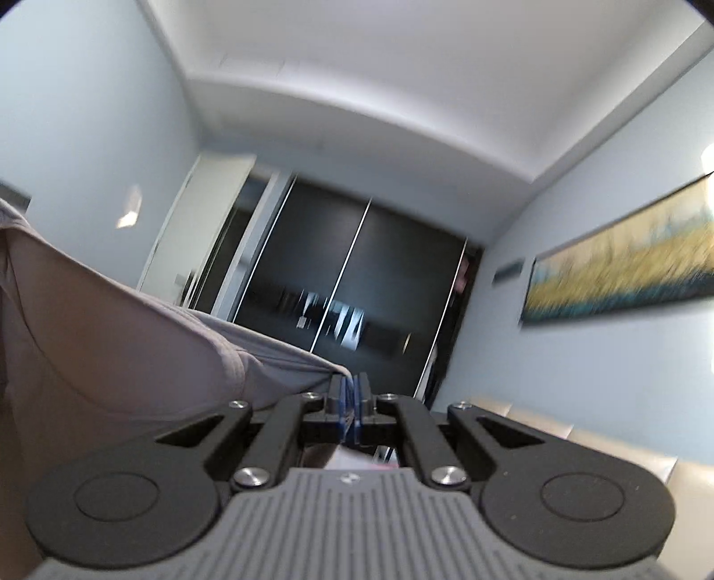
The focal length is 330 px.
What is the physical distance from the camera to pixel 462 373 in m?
2.230

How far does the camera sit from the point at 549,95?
1.431m

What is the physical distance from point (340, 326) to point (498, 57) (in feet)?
7.073

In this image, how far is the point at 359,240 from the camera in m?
2.666

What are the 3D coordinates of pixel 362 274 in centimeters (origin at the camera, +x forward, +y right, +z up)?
(262.9, 9.9, 20.5)

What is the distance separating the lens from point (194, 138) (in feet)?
7.993

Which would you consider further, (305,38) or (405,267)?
(405,267)

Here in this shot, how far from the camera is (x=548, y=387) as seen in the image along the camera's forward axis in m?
1.219

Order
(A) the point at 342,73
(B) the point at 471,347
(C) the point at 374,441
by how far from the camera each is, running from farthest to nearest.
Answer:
(B) the point at 471,347 → (A) the point at 342,73 → (C) the point at 374,441

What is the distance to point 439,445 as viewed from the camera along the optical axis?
2.66 inches

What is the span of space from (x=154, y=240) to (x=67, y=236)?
97.9cm

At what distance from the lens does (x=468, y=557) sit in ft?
0.117

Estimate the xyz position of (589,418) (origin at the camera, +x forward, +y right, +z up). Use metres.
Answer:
(0.892, 0.834, -0.412)

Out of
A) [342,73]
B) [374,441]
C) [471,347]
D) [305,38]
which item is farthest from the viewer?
[471,347]

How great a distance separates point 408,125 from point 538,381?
5.389 feet

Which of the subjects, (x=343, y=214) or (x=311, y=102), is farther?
(x=343, y=214)

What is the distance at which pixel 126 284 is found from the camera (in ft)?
7.488

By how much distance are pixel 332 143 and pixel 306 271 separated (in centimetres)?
102.0

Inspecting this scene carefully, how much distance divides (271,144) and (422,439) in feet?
9.632

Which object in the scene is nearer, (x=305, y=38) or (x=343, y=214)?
(x=305, y=38)

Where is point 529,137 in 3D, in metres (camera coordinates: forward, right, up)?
(1.809, 1.195, 1.083)

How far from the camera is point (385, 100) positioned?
187.6 cm

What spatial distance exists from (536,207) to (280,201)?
1978 mm
